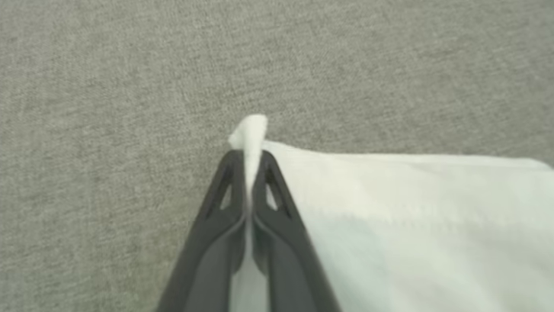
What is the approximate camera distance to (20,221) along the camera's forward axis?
3.99 inches

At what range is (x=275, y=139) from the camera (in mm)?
115

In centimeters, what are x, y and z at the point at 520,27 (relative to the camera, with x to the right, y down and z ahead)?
(8.6, -4.6, 13.7)

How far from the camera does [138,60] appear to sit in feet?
0.408

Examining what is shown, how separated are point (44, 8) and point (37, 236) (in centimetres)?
9.3

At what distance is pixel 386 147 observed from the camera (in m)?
0.117

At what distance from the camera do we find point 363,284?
99 mm

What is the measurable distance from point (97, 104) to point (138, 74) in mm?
17

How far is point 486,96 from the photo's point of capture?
125 mm

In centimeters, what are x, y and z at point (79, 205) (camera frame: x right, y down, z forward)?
(-5.8, 1.5, 10.4)

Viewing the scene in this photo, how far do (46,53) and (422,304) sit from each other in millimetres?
144

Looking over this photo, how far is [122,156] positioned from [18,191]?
33 mm

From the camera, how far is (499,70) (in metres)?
0.129

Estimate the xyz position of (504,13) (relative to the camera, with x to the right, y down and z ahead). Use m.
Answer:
(0.082, -0.052, 0.140)

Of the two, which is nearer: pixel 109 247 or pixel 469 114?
pixel 109 247

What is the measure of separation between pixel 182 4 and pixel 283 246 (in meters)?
0.104

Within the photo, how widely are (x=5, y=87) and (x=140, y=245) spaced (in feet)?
0.251

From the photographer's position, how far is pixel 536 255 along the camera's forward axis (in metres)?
0.104

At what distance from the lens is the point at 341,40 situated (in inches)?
5.15
